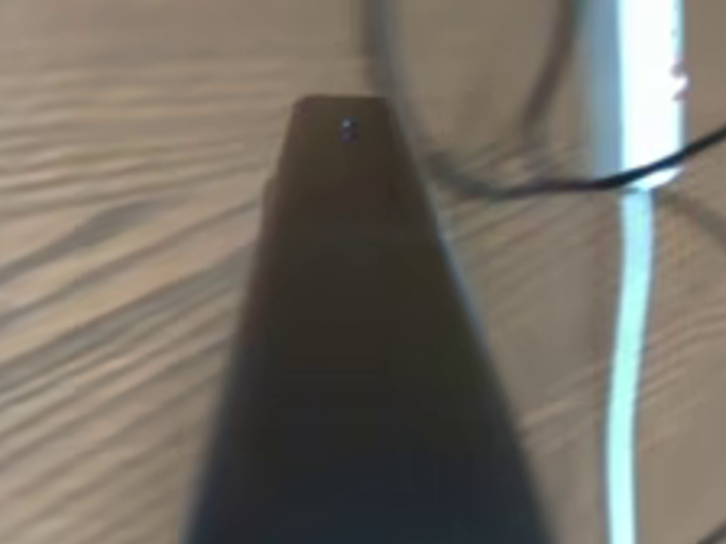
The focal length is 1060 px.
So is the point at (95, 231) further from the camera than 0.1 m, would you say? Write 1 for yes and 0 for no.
1

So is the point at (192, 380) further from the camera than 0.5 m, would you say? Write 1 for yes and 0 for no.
0

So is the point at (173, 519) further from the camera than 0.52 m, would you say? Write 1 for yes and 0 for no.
0

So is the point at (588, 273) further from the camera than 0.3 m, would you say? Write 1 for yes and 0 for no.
1

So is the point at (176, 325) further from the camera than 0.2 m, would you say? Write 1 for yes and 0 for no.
1

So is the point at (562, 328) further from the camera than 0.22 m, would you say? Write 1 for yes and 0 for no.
1

